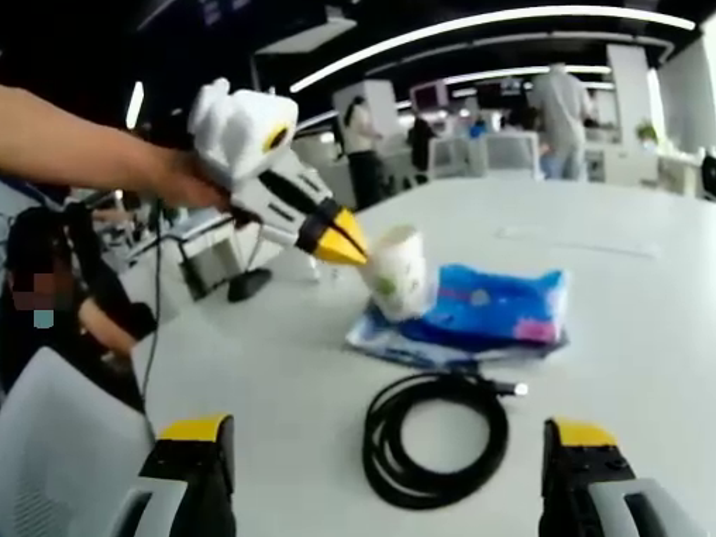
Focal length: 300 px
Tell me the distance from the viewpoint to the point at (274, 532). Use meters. 0.136 m
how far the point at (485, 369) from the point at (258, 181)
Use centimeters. 25.4 cm
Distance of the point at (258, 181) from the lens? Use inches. 9.4 in
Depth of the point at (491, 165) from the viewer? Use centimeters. 209.7 cm
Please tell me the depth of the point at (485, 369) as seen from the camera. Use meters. 0.230 m
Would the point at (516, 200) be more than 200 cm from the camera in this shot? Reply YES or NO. NO
